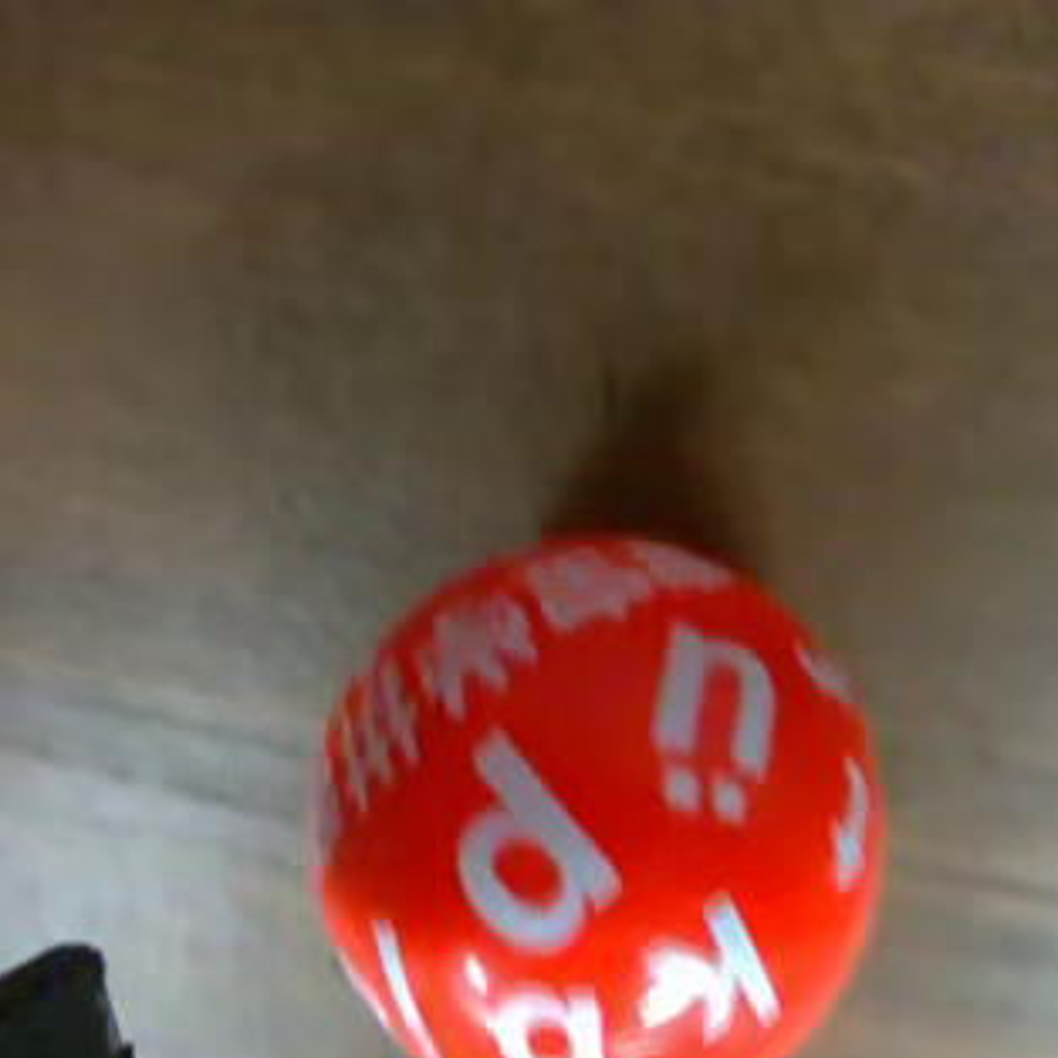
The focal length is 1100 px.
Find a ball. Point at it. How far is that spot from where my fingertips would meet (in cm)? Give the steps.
Where the fingertips would meet: pixel (641, 999), depth ~ 9.5 cm
Ball: pixel (599, 796), depth ~ 9.9 cm
Forward = object depth - fingertip depth = 9.9 - 9.5 = 0.4 cm
Right of the fingertips ~ -0.4 cm
Down from the fingertips ~ -1.7 cm
Distance = sqrt(forward**2 + right**2 + down**2) = sqrt(0.4**2 + (-0.4)**2 + (-1.7)**2) = 1.8 cm
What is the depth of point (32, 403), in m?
0.160
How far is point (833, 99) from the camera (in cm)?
13.4
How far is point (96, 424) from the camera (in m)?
0.160
